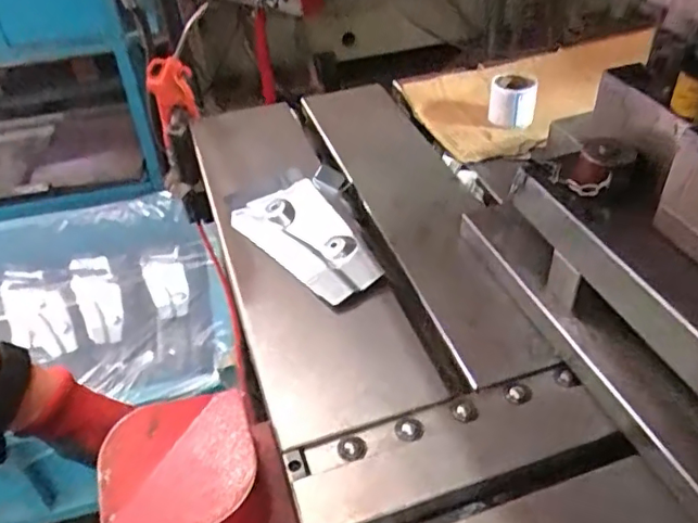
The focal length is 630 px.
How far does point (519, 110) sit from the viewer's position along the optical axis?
920mm

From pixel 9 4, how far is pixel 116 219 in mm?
726

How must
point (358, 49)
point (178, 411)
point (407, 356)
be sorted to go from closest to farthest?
point (178, 411) < point (407, 356) < point (358, 49)

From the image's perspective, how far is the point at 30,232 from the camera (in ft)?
5.79

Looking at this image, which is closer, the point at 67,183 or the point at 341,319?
the point at 341,319

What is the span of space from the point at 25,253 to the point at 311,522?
1544mm

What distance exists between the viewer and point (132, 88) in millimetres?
2065

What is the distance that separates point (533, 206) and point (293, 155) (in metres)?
0.39

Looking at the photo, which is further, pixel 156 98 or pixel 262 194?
pixel 156 98

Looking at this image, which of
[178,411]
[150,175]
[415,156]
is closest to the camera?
[178,411]

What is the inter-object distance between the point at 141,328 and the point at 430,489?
4.238 feet

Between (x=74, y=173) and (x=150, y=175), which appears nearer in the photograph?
(x=150, y=175)

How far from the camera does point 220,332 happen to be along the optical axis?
1373 mm

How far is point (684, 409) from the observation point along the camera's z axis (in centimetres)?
45.7

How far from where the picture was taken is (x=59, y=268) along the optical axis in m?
1.72

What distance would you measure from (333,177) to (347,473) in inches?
16.76

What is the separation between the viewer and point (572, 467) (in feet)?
1.58

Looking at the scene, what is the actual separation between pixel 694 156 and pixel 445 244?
30.8cm

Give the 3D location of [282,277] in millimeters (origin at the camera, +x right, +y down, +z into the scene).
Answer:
(-71, 17, 675)

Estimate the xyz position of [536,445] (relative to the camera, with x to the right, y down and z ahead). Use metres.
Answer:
(0.150, 0.147, 0.497)

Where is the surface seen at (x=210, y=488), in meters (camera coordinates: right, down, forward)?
(-0.107, 0.175, 0.487)

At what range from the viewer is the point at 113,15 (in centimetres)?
201.7

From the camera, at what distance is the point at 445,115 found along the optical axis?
926mm
